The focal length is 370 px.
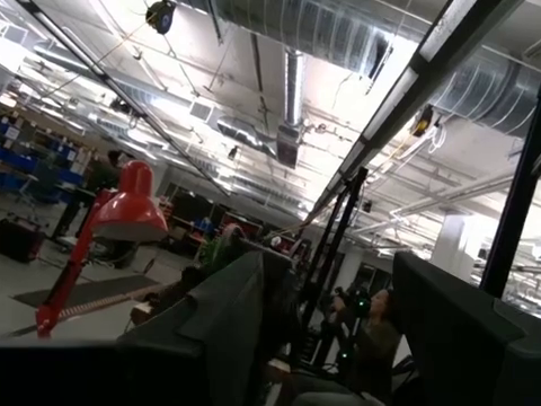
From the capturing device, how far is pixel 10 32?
5.266m

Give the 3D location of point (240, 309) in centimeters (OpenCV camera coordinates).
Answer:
(-0.6, 2.2, 7.5)

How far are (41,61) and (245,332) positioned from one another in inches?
261.01

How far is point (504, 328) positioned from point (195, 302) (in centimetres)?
5.7

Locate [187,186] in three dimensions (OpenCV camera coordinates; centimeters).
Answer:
(-138.2, -27.4, 629.3)

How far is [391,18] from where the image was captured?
219.9cm

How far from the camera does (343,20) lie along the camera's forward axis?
2.244 meters

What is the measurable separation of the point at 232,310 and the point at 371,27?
2.495 m

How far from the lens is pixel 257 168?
610.3 cm

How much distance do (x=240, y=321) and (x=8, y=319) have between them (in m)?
3.665

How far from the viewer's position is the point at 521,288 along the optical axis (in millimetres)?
4958

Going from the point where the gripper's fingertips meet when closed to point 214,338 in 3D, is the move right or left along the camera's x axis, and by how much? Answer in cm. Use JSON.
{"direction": "left", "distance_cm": 2.8}

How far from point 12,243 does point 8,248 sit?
0.078 m

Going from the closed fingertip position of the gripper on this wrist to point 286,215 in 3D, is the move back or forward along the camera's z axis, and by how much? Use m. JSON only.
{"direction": "forward", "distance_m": 6.089}

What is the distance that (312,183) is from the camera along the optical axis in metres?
6.067

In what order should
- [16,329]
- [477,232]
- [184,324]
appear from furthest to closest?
1. [477,232]
2. [16,329]
3. [184,324]

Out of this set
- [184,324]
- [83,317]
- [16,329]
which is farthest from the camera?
[83,317]

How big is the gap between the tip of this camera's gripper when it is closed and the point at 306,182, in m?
6.012

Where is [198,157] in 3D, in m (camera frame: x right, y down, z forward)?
(-1.171, -0.754, 6.164)

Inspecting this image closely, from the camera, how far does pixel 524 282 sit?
4.939m

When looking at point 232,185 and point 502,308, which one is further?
point 232,185

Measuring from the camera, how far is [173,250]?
605.4 centimetres

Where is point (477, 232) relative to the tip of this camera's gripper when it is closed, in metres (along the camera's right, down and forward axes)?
(2.867, 0.397, 4.742)

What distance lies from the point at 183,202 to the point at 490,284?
577.5 cm

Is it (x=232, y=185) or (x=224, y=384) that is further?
(x=232, y=185)

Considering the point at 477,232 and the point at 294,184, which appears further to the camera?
the point at 294,184

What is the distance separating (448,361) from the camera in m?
0.072
